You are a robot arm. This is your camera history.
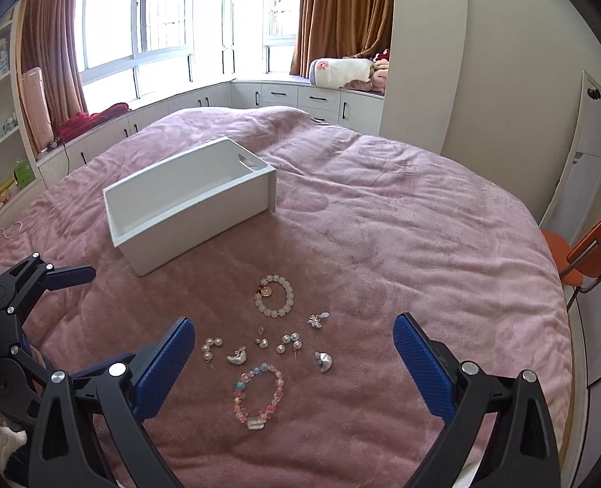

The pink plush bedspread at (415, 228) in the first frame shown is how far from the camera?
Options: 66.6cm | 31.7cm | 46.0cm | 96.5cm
46.0cm
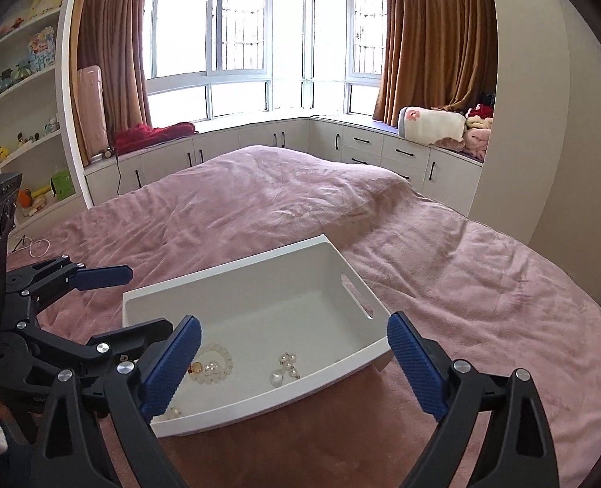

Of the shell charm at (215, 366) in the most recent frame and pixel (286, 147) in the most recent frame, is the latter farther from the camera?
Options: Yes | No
Yes
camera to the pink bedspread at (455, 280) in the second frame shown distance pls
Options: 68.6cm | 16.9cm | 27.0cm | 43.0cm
43.0cm
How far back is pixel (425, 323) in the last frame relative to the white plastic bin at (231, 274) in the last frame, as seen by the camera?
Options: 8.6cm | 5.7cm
5.7cm
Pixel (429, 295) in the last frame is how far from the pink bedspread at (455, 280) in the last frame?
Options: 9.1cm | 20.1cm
9.1cm
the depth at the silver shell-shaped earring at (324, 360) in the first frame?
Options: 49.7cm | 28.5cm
28.5cm
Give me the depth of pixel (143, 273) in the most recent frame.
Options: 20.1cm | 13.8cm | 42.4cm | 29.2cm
42.4cm
